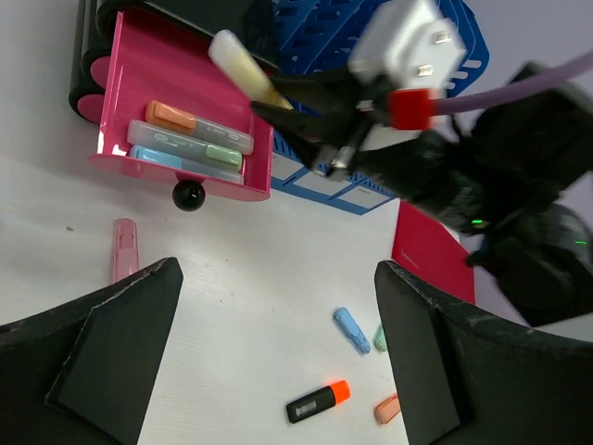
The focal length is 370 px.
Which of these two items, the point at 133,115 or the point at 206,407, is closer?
the point at 133,115

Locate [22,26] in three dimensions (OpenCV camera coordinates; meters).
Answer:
(-0.310, -0.232, 0.419)

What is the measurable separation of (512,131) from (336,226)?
448mm

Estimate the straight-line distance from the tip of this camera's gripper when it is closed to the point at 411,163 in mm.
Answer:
148

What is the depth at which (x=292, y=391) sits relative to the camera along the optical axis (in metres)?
0.47

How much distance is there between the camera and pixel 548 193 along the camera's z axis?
22.7 centimetres

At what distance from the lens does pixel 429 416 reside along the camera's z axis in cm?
9.2

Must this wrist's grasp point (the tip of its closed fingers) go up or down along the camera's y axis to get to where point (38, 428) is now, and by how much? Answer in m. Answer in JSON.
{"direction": "down", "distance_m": 0.023}

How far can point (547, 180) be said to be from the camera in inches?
8.90

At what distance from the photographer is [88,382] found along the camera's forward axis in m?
0.08

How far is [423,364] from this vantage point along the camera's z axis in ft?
0.31

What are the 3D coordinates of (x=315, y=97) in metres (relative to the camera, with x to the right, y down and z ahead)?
(0.020, -0.100, 0.284)

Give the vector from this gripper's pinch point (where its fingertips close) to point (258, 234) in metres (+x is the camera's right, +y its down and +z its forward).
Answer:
(-0.041, -0.005, 0.385)

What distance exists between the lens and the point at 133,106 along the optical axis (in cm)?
33.4

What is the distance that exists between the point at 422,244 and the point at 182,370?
2.024 ft

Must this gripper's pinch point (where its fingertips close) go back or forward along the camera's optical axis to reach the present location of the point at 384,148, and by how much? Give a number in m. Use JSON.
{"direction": "forward", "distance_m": 0.098}

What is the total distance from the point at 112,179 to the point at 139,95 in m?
0.13

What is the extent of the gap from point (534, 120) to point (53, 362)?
25.1 cm

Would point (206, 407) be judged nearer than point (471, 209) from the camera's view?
No

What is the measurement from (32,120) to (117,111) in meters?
0.14

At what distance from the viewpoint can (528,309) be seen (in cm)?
25.4

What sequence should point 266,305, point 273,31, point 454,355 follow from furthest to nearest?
1. point 266,305
2. point 273,31
3. point 454,355

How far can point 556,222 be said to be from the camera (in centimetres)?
24.6

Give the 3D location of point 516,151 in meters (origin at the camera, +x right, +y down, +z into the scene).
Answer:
(0.141, -0.046, 0.223)

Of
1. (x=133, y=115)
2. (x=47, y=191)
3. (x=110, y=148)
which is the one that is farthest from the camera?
(x=47, y=191)

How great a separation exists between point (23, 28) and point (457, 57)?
0.48 m

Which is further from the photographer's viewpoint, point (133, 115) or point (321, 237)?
point (321, 237)
